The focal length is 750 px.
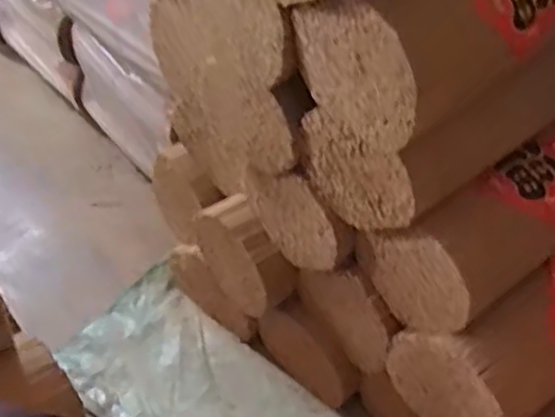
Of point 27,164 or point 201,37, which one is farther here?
point 27,164

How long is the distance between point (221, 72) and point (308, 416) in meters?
0.412

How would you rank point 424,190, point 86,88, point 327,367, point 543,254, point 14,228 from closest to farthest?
point 424,190, point 543,254, point 327,367, point 14,228, point 86,88

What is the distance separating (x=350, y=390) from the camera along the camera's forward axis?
2.949 feet

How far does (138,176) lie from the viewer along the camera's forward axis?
121.7 cm

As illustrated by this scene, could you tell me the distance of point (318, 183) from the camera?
74.5 centimetres

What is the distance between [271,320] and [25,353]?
0.275 metres

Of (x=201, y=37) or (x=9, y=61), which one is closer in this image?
(x=201, y=37)

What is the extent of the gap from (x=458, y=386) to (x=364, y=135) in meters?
0.271

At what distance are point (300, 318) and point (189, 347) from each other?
6.90 inches

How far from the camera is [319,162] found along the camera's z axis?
726 millimetres

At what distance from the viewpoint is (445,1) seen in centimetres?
64.6

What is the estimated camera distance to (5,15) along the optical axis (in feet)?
4.736

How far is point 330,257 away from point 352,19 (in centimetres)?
27.5

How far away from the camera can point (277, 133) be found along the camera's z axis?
0.746 metres

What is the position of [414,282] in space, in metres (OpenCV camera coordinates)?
(0.135, 0.073, 0.726)

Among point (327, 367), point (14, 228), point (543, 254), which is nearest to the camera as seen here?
point (543, 254)

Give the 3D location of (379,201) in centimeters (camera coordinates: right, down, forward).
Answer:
(9.6, -0.6, 69.3)

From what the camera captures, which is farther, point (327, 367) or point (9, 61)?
point (9, 61)

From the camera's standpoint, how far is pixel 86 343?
0.984m

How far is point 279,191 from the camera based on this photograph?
31.61 inches

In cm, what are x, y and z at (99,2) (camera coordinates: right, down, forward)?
(-25.5, -29.7, 110.3)

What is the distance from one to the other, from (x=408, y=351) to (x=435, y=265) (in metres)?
0.112
